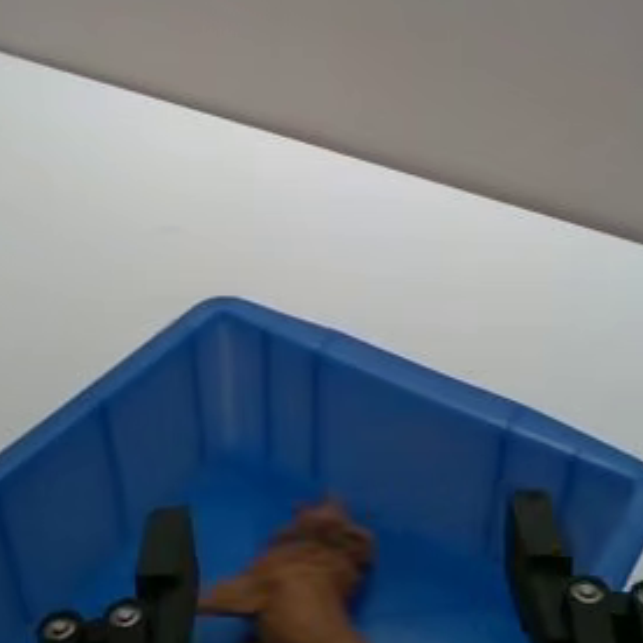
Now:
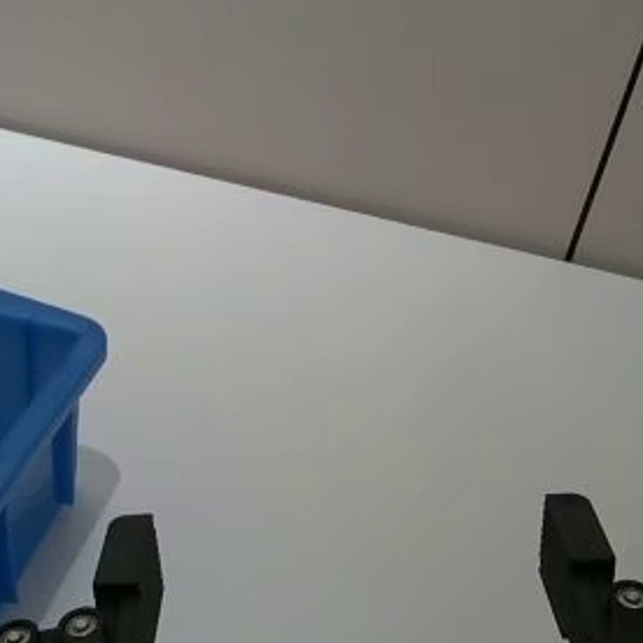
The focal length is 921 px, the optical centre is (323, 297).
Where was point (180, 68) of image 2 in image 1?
out of view
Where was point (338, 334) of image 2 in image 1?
out of view
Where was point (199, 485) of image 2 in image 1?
out of view
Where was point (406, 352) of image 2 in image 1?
out of view
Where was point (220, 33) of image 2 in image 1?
out of view
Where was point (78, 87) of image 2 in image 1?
[570, 158]
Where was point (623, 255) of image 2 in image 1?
out of view
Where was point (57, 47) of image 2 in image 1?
[554, 116]
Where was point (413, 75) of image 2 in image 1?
out of view
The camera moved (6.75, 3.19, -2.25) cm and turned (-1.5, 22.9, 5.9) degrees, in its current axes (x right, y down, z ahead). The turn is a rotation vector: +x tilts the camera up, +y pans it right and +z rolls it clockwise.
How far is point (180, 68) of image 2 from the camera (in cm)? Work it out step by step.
Match in image 1: out of view, so can't triangulate
Estimated depth ≈ 55.1 cm
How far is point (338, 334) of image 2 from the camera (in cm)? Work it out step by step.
Match in image 1: out of view, so can't triangulate
Estimated depth ≈ 46.6 cm
